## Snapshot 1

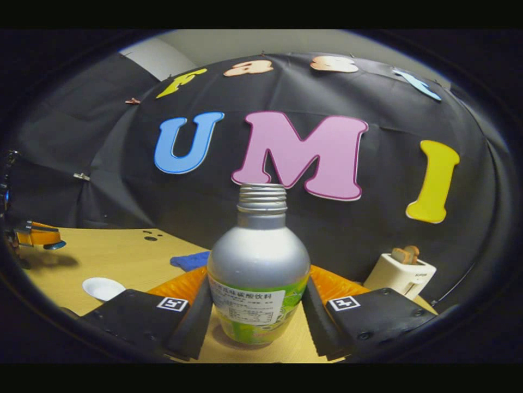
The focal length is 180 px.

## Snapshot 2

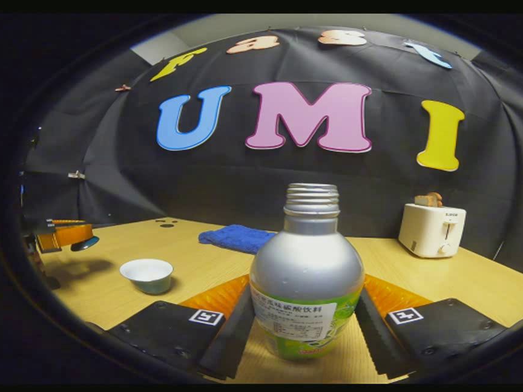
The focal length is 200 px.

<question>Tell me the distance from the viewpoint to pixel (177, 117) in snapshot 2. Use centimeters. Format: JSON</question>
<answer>{"estimate_cm": 65}</answer>
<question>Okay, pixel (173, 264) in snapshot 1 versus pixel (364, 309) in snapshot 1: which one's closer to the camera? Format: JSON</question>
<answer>{"estimate": "pixel (364, 309) in snapshot 1"}</answer>
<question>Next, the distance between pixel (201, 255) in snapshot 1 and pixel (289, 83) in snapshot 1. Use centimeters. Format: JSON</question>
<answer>{"estimate_cm": 76}</answer>
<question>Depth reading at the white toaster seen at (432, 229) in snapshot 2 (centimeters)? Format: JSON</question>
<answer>{"estimate_cm": 34}</answer>
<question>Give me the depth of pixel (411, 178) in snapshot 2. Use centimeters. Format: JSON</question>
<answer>{"estimate_cm": 49}</answer>
